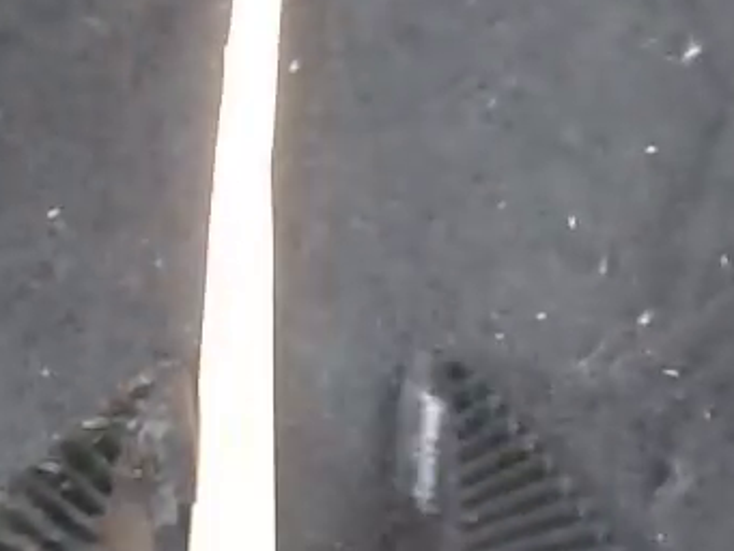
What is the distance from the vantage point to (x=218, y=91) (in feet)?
0.342

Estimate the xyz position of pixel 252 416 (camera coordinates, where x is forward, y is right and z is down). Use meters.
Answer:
(0.118, -0.014, 0.017)

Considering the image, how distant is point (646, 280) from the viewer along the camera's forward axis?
0.119 metres

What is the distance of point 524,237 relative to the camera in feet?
0.377

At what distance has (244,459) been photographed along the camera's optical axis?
0.120 metres

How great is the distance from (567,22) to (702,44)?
15mm

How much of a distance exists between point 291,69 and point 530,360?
0.152 ft

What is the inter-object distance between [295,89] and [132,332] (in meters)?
0.035

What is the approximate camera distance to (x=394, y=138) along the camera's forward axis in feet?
0.356

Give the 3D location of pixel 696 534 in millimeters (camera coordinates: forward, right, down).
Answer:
(133, 44, 35)

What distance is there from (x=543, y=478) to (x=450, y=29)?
1.90 inches

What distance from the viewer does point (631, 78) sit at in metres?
0.109

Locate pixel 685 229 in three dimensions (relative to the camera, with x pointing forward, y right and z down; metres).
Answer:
(0.117, 0.037, -0.005)

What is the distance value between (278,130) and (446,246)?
24 mm

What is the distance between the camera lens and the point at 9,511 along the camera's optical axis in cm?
9.4

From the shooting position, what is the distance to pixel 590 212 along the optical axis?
0.115 m

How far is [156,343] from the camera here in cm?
11.4

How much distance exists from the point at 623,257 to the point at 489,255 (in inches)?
0.63
